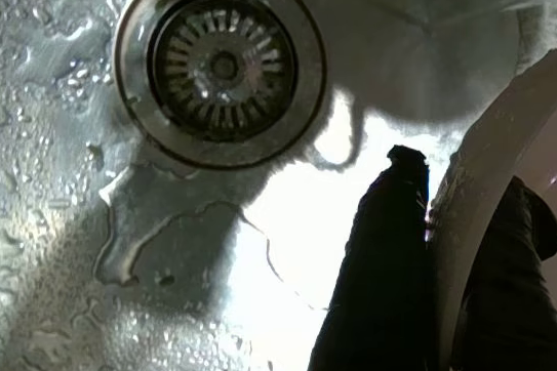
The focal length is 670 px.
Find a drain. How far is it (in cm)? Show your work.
Location: (219, 42)
Endpoints: (116, 65), (324, 65)
Apparent size = 324 - 116 = 208 px
Physical size ~ 11.7 cm
Distance from the camera = focal length * physical size / apparent size = 670 * 11.7 / 208 = 37.7 cm
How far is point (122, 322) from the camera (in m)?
0.413
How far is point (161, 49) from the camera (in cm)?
37.4
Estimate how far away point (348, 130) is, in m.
0.400
